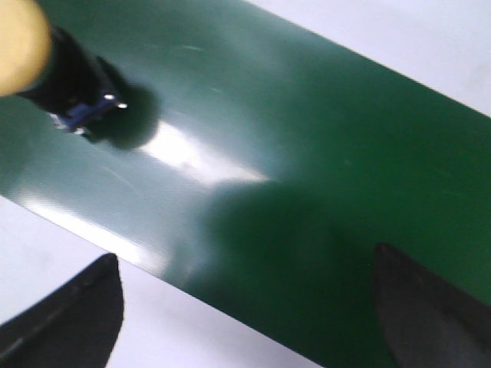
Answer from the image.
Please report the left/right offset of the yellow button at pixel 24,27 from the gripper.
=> 0.067 m left
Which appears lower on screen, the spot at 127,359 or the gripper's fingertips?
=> The spot at 127,359
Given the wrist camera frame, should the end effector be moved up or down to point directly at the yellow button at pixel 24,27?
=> Up
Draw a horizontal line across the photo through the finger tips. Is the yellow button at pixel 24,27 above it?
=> Yes
